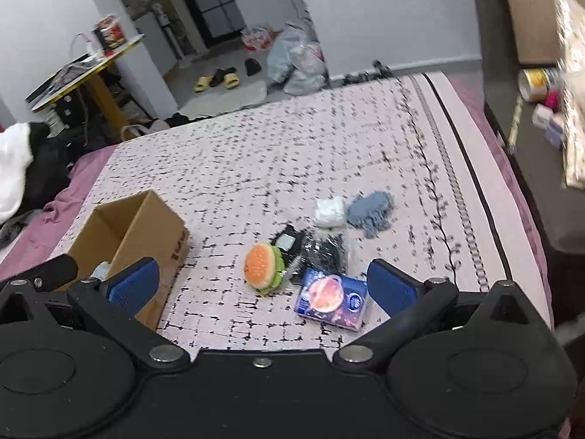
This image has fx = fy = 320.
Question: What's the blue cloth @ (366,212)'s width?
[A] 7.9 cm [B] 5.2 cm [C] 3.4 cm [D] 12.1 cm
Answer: B

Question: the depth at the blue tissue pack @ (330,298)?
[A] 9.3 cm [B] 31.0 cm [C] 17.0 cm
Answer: B

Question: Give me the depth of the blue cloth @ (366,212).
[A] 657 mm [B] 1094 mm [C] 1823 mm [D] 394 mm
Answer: D

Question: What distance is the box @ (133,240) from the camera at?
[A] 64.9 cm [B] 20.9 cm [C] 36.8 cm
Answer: C

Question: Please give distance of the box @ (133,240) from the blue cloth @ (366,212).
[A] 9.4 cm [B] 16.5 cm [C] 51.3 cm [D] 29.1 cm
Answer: D

